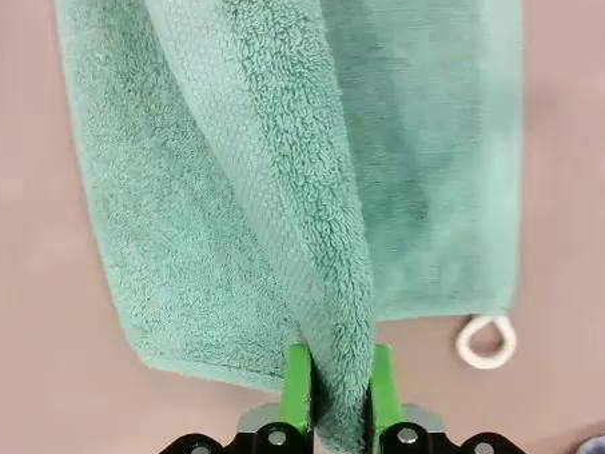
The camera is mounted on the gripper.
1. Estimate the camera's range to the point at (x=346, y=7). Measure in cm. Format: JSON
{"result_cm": 16.6}
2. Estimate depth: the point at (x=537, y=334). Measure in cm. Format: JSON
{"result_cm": 21.4}
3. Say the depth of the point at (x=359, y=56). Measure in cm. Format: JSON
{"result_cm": 17.2}
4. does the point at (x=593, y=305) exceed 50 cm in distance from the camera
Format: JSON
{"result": false}
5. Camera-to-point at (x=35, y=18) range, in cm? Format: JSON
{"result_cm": 17.2}
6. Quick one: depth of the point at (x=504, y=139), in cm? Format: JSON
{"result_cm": 18.2}
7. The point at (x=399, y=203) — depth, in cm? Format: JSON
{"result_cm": 19.1}
